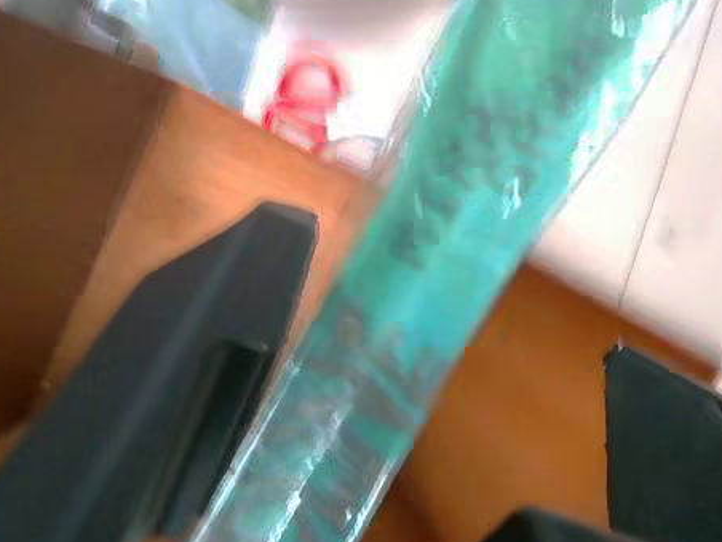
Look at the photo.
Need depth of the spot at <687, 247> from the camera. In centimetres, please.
26.3 cm from the camera.
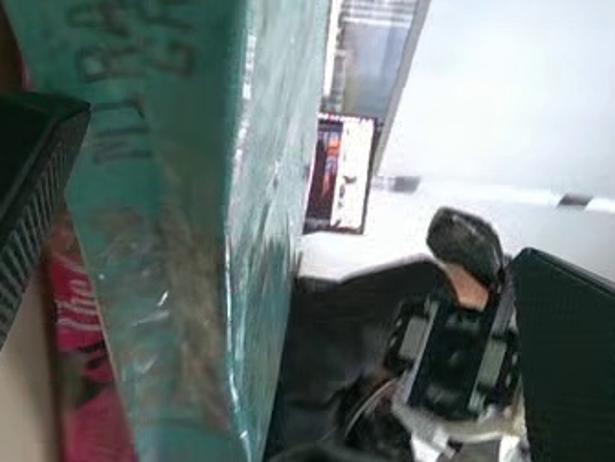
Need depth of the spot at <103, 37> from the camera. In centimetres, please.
8.6 cm from the camera.
